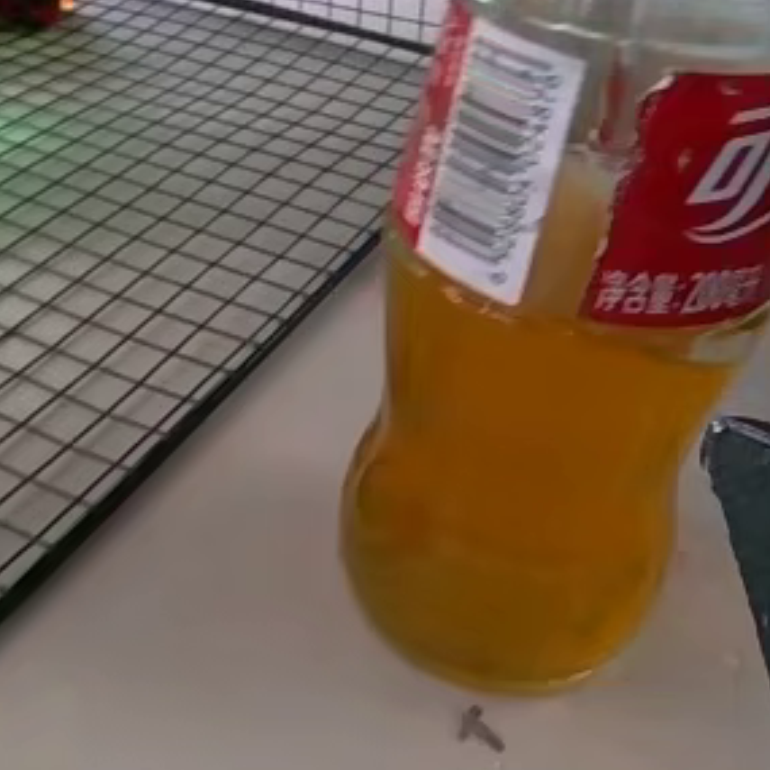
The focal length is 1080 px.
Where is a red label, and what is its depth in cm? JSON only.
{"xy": [711, 201], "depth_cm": 14.1}
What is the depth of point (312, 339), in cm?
25.7
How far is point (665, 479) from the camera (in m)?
0.18
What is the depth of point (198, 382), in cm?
24.2
